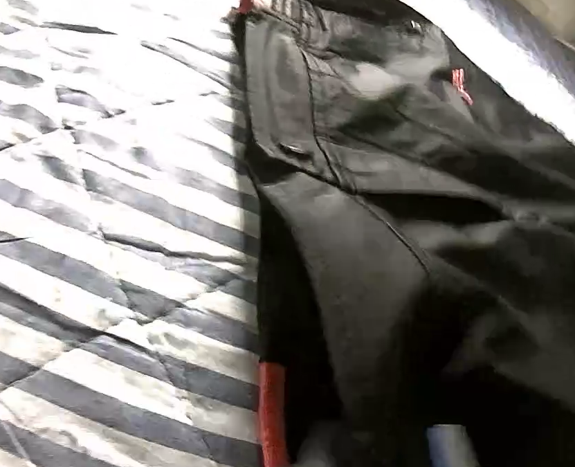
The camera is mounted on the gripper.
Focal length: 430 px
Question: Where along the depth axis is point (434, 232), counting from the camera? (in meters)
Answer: Depth: 0.204 meters.

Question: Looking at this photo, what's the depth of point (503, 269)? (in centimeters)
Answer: About 19.0 centimeters from the camera.

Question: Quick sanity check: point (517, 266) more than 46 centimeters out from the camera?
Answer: nope

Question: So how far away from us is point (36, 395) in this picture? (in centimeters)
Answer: Estimated at 10.9 centimeters.

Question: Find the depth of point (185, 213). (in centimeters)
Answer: 16.7 centimeters, roughly.

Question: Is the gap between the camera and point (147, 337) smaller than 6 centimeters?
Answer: nope

